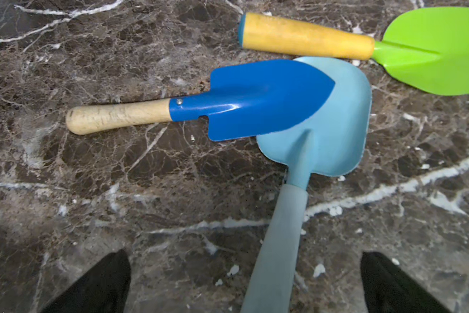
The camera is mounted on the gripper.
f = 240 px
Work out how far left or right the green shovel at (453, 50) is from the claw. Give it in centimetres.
right: 15.9 centimetres

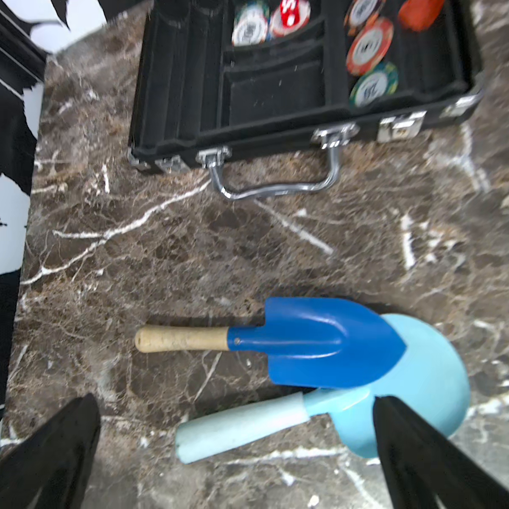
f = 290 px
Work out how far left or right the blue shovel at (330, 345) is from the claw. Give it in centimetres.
right: 6.7 centimetres

